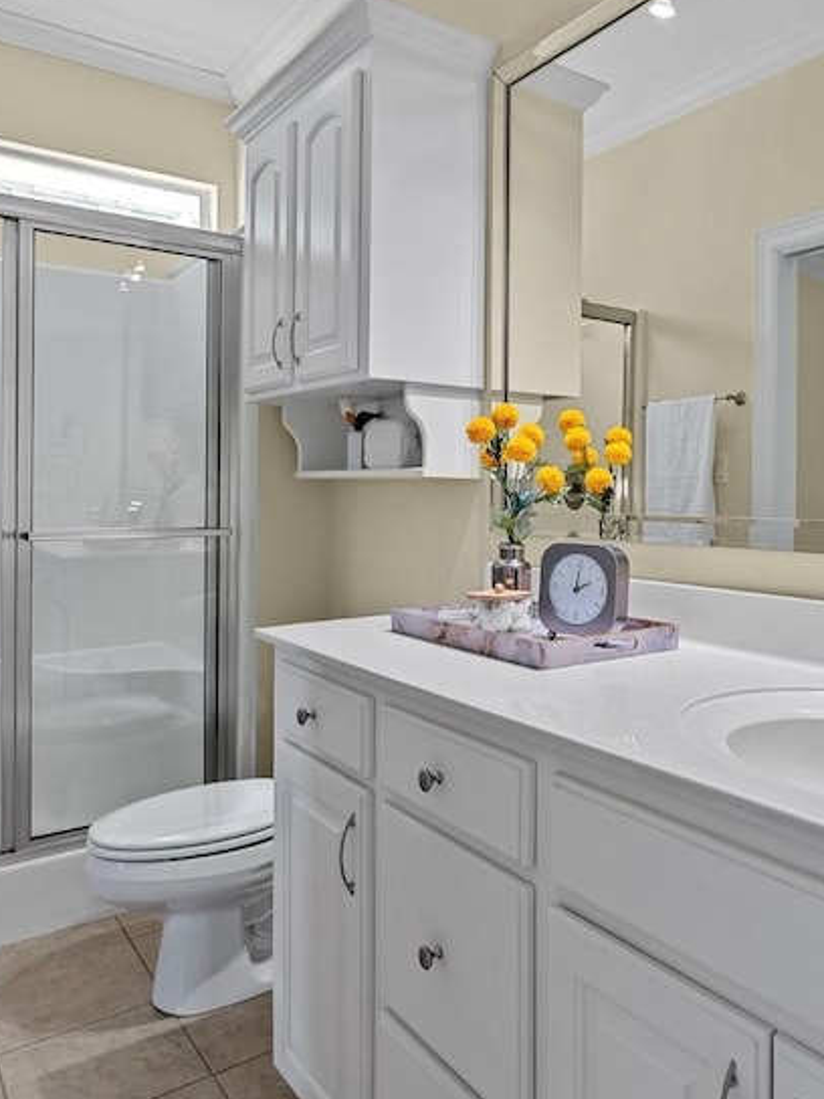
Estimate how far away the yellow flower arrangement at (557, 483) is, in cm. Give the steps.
Edge pixels: (468, 442), (633, 442)
Real span ≈ 30.0 cm
Span in pixels = 633 - 468 = 165 px
Focal length ≈ 930 px
Depth = focal length × real span / span in pixels = 930 × 30.0 / 165 = 169.1 cm
